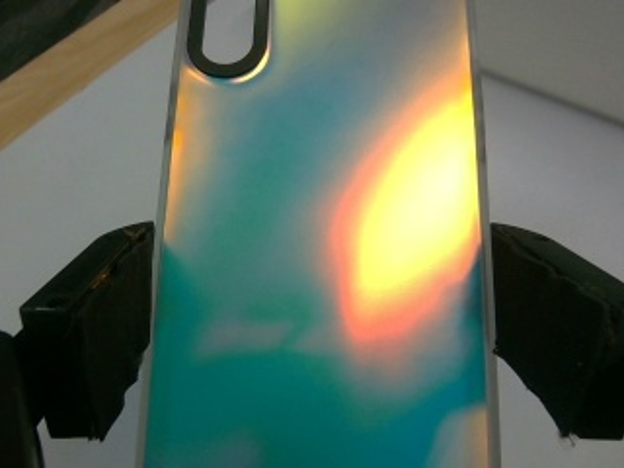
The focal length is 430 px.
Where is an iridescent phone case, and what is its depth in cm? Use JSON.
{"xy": [318, 264], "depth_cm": 8.2}
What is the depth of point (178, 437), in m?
0.078
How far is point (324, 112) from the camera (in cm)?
8.9
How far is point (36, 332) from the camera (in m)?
0.063
